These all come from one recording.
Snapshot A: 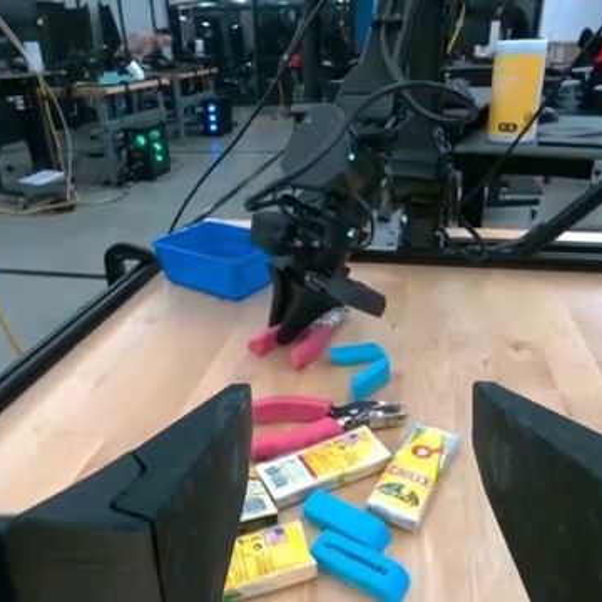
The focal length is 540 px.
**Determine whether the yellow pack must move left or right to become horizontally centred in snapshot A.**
left

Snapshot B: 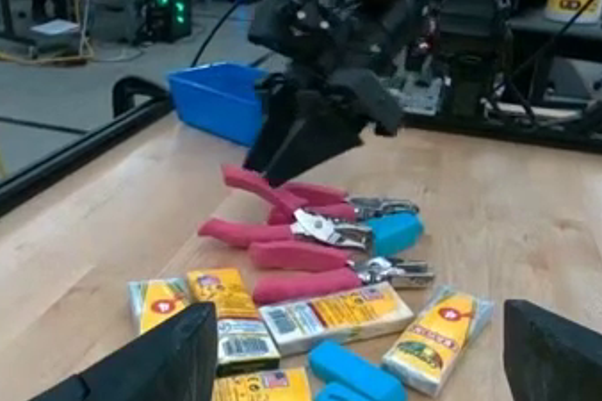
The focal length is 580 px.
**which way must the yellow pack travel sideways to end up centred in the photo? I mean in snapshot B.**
left

